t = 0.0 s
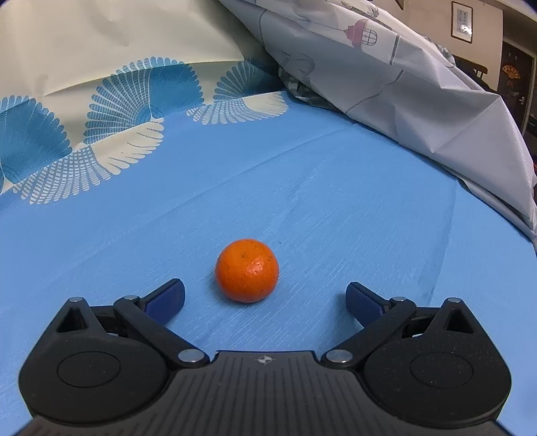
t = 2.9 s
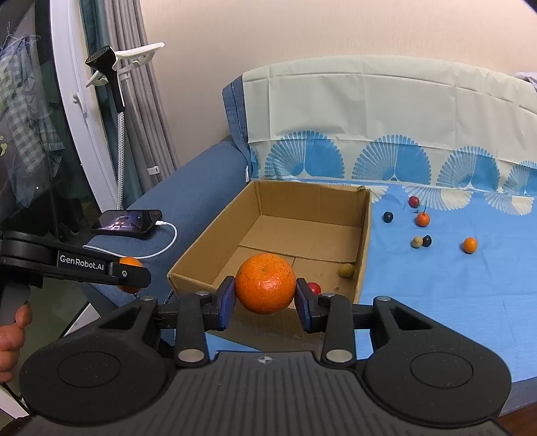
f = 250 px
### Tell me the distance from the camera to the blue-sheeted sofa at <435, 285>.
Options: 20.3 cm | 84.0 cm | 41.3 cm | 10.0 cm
41.3 cm

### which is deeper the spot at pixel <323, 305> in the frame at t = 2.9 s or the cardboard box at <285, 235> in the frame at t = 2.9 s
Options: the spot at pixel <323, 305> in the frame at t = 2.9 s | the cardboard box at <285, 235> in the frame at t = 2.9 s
the cardboard box at <285, 235> in the frame at t = 2.9 s

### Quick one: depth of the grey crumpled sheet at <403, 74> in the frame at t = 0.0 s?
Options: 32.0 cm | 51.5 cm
32.0 cm

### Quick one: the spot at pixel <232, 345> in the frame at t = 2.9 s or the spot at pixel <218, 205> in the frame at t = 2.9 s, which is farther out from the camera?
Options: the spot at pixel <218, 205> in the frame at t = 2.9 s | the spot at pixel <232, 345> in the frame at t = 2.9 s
the spot at pixel <218, 205> in the frame at t = 2.9 s

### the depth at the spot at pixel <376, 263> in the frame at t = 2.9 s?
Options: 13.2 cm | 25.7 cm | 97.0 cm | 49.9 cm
49.9 cm

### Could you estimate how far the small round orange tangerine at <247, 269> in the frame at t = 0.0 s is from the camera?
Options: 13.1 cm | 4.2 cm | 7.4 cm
13.1 cm

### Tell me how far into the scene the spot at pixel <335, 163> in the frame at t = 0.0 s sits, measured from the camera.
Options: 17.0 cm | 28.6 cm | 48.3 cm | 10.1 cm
28.6 cm

